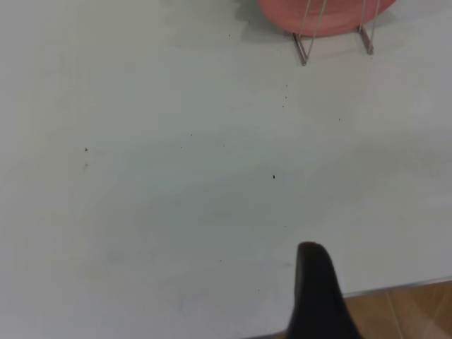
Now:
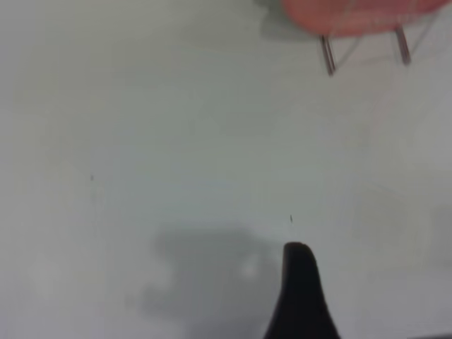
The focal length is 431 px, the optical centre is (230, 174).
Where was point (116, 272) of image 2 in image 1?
[102, 233]
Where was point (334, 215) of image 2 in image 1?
[316, 176]
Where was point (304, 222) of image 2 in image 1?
[287, 182]
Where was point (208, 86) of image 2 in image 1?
[196, 77]
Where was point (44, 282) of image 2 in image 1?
[30, 245]
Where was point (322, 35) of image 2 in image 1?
[294, 37]
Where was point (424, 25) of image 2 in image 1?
[383, 27]
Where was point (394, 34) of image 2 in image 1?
[357, 34]
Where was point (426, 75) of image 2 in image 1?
[389, 62]
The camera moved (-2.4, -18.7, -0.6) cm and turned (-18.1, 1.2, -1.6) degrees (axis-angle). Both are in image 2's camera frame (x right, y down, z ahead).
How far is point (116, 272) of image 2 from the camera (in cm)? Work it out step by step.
Match in image 1: (102, 233)
Lens distortion: small
Corrected for the turn = (102, 233) rotated by (18.1, -1.2, 1.6) degrees = (91, 92)
Shift in y = 92 - 272 = -180 px
Pixels from centre = 92 - 174 = -82 px
Depth = (focal length * move down - pixels from centre * move ahead) / shift = (431 * (-18.7) - (-82) * (-0.6)) / (-180) = (-8059.7 - 49.2) / (-180) = -8108.9 / (-180) = 45.0 cm
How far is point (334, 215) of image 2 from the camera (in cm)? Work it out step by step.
Match in image 1: (316, 176)
Lens distortion: small
Corrected for the turn = (316, 176) rotated by (18.1, -1.2, 1.6) degrees = (312, 38)
Shift in y = 38 - 215 = -177 px
Pixels from centre = 38 - 174 = -136 px
Depth = (focal length * move down - pixels from centre * move ahead) / shift = (431 * (-18.7) - (-136) * (-0.6)) / (-177) = (-8059.7 - 81.6) / (-177) = -8141.3 / (-177) = 46.0 cm
